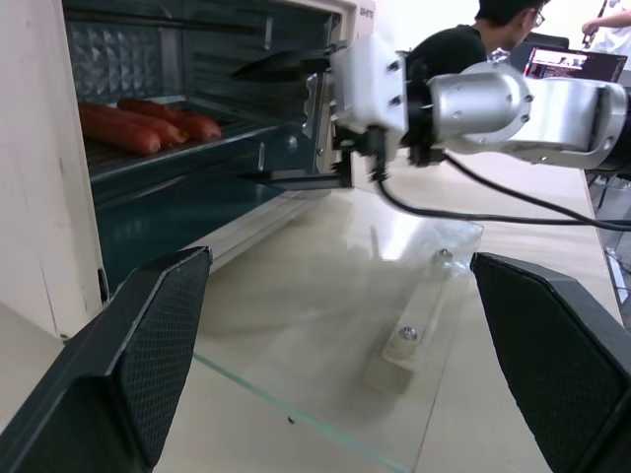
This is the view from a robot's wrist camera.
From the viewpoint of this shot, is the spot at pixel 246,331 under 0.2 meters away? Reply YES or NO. NO
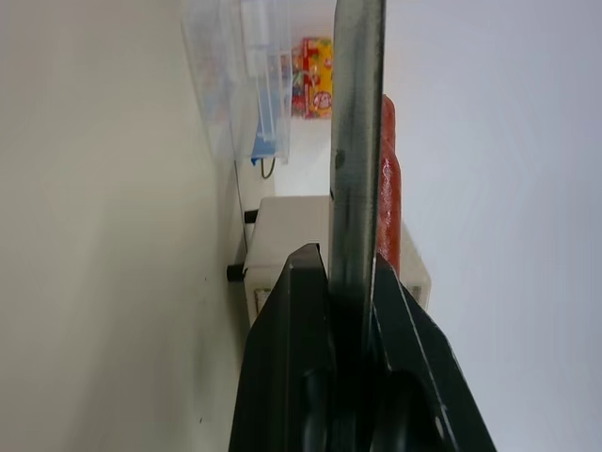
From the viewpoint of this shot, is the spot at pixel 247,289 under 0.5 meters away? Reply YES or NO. YES
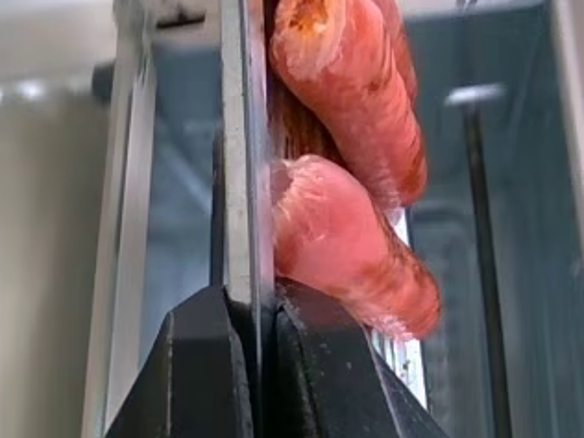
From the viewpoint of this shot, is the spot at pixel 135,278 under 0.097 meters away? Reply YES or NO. NO
